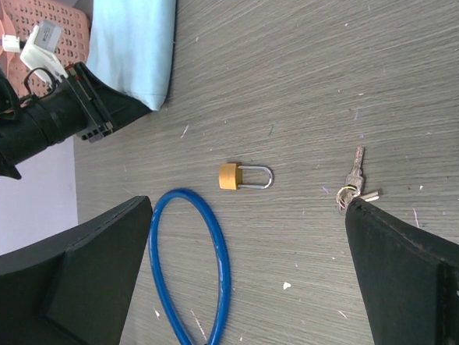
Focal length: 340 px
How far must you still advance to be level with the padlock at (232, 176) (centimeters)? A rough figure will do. about 15cm
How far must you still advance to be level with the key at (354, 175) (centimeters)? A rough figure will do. about 10cm
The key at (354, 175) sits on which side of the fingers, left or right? right
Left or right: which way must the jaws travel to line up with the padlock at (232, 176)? left
